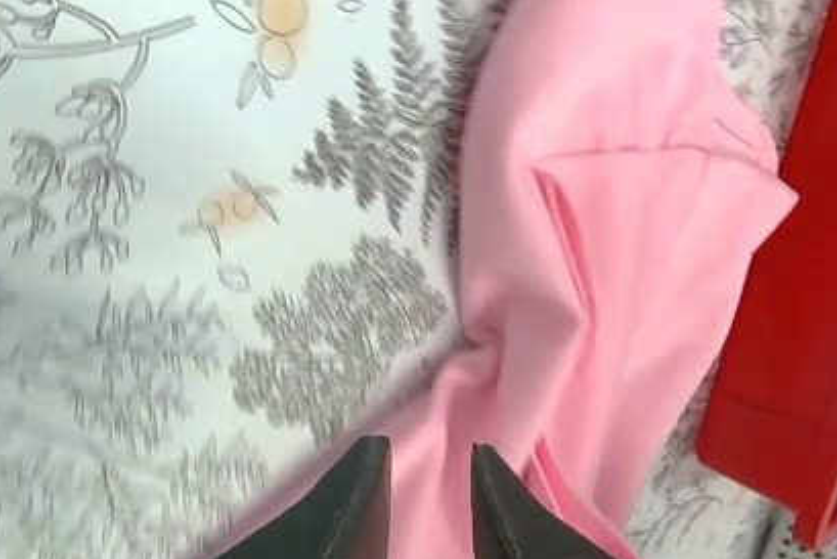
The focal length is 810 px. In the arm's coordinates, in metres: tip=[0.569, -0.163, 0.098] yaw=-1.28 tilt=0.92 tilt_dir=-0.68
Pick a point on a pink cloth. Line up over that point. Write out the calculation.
Pink cloth: at (623, 197)
Where the gripper would land: (212, 359)
Error right in the picture ≈ 0.139 m
Error up in the picture ≈ 0.022 m
Picture right, in the arm's axes = (cos(yaw), sin(yaw)) = (cos(-1.28), sin(-1.28)) = (0.287, -0.958)
Picture up, in the arm's axes = (-sin(yaw), cos(yaw)) = (0.958, 0.287)
Move = error right × picture right + error up × picture up = 0.139 × (0.287, -0.958) + 0.022 × (0.958, 0.287) = (0.061, -0.127) m
Goal = tip + move = (0.569, -0.163) + (0.061, -0.127) = (0.630, -0.290) m
Length of the move = √(0.061² + (-0.127)²) = 0.141 m
Lined up already (within 0.02 m)? 0.141 ≥ 0.02, so no
